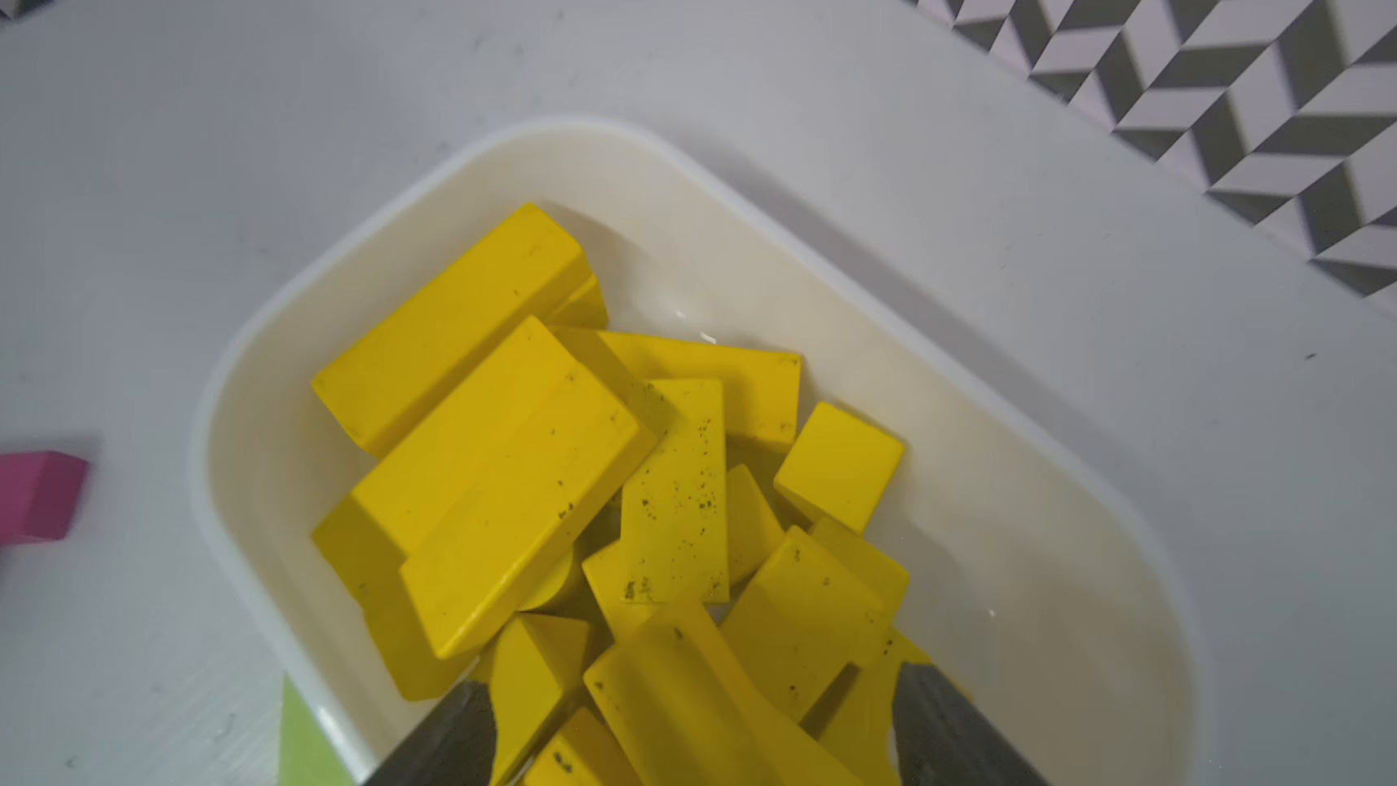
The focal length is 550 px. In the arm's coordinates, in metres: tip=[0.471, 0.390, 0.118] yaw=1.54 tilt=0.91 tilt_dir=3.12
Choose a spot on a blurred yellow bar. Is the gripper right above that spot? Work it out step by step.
Blurred yellow bar: at (700, 726)
Where the gripper would land: (675, 693)
Gap right in the image ≈ 0.005 m
Gap up in the image ≈ -0.006 m
Image right, in the arm's axes = (cos(yaw), sin(yaw)) = (cos(1.54), sin(1.54)) = (0.031, 1.000)
Image up, in the arm's axes = (-sin(yaw), cos(yaw)) = (-1.000, 0.031)
Move = gap right × image right + gap up × image up = 0.005 × (0.031, 1.000) + (-0.006) × (-1.000, 0.031) = (0.006, 0.005) m
Goal = tip + move = (0.471, 0.390) + (0.006, 0.005) = (0.477, 0.395) m
Distance to move = √(0.006² + 0.005²) = 0.008 m
Lined up (within 0.02 m)? 0.008 < 0.02, so yes
